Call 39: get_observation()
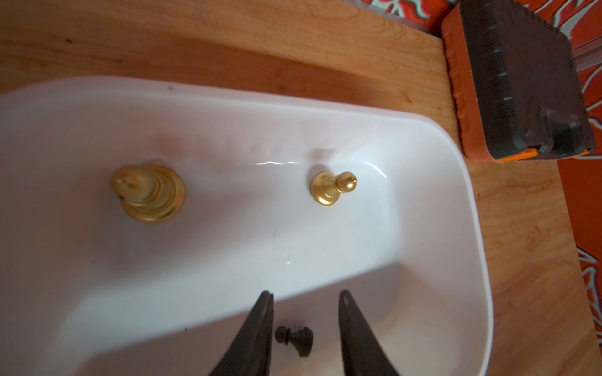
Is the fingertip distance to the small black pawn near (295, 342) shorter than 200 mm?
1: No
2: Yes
2: Yes
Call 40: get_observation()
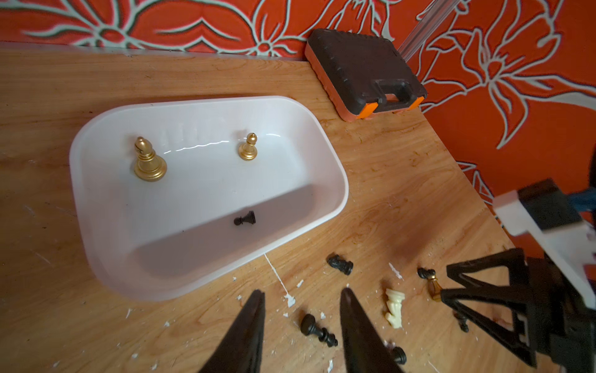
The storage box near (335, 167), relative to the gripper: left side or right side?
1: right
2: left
1: right
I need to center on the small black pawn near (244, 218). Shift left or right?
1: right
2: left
2: left
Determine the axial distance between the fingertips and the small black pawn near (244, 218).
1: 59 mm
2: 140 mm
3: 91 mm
2: 140 mm
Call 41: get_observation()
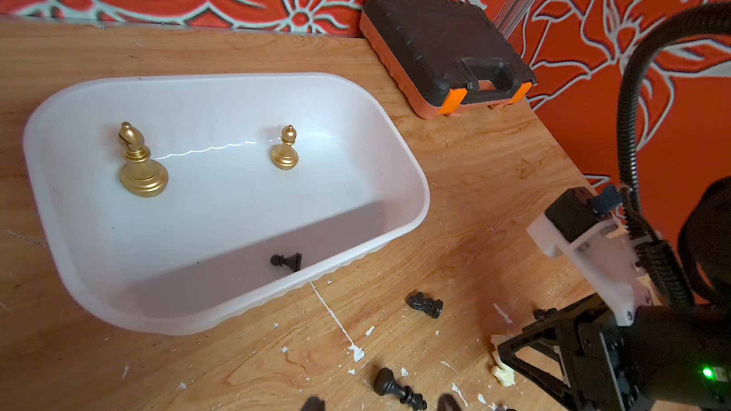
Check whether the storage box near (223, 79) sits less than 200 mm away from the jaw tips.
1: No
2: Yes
1: No
